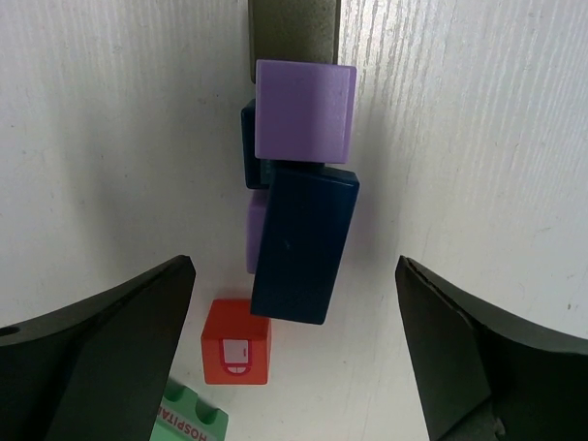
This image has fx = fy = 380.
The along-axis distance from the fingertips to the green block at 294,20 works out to 43 millimetres.
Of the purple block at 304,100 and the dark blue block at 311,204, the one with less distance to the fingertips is the dark blue block.
